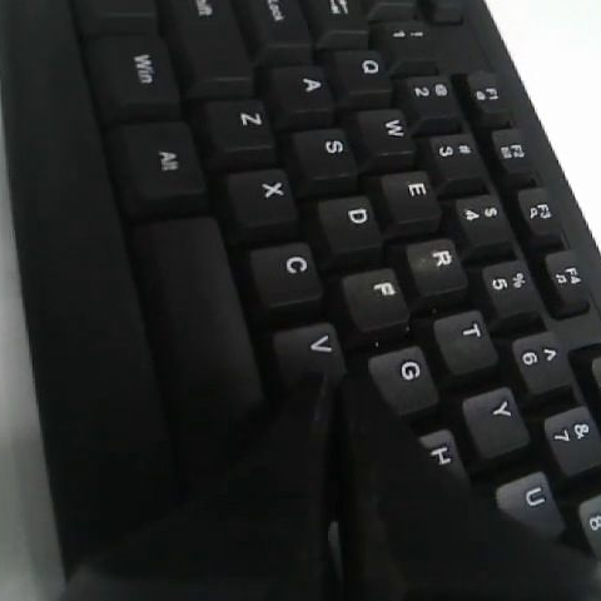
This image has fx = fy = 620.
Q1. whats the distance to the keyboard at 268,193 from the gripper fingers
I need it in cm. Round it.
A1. 6

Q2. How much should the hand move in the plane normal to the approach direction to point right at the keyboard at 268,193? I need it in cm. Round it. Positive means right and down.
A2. [-1, -4]

